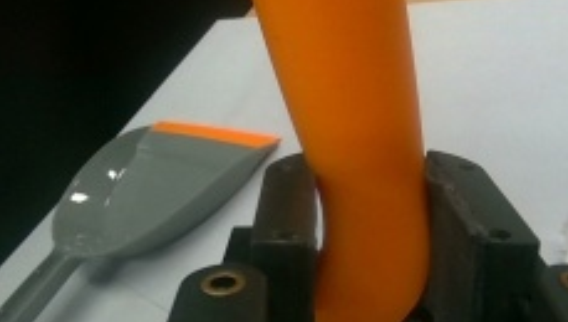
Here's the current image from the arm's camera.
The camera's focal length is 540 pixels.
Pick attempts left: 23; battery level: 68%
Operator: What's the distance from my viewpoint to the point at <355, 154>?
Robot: around 92mm
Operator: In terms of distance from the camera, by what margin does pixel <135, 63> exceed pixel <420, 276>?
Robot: around 685mm
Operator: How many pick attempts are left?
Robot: 23 attempts
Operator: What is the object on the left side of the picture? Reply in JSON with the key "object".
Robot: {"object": "grey dustpan-like scoop with an orange edge"}
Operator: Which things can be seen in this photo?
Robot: A grey scoop with an orange edge, a smooth orange object, dark gripper jaws and a white surface are in view.
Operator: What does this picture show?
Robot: A dark gripper is around a smooth orange object above a white surface, with a grey and orange scoop lying to the left.
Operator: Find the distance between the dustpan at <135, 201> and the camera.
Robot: around 457mm
